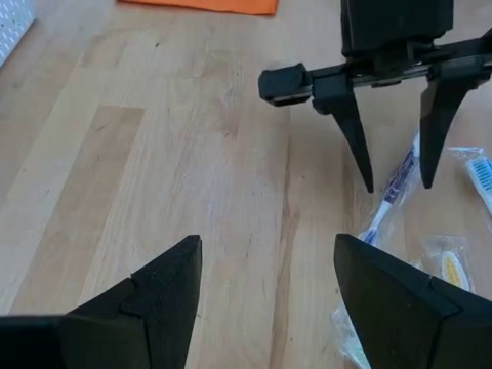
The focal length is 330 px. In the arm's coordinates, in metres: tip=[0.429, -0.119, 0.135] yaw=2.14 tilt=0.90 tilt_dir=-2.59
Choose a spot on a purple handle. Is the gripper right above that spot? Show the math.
Purple handle: at (395, 195)
Going straight down, the gripper lands at: (249, 320)
Gap right in the picture ≈ 0.118 m
Gap up in the picture ≈ 0.092 m
Picture right, in the arm's axes = (cos(yaw), sin(yaw)) = (cos(2.14), sin(2.14)) = (-0.539, 0.842)
Picture up, in the arm's axes = (-sin(yaw), cos(yaw)) = (-0.842, -0.539)
Move = gap right × picture right + gap up × picture up = 0.118 × (-0.539, 0.842) + 0.092 × (-0.842, -0.539) = (-0.141, 0.050) m
New position = tip + move = (0.429, -0.119) + (-0.141, 0.050) = (0.288, -0.069) m
Length of the move = √((-0.141)² + 0.050²) = 0.150 m
Lined up (within 0.02 m)? 0.150 ≥ 0.02, so no
